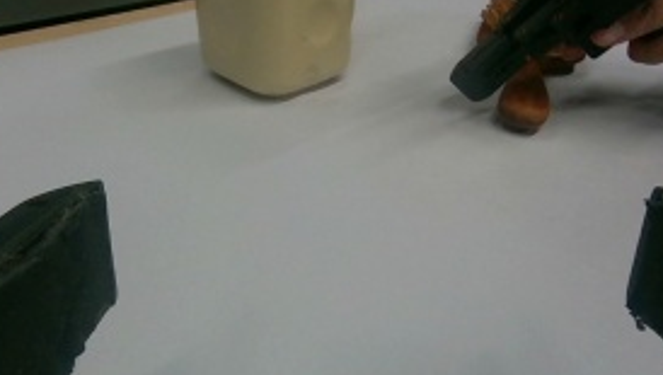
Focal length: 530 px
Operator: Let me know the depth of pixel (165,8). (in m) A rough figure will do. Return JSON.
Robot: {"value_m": 0.54}
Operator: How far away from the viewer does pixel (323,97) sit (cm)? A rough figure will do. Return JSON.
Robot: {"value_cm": 34}
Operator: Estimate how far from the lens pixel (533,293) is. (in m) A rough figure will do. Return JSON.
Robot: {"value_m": 0.21}
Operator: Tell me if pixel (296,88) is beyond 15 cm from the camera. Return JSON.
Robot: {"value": true}
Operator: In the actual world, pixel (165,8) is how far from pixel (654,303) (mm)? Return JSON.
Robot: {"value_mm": 544}
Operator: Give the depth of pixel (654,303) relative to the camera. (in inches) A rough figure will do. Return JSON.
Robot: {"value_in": 3}
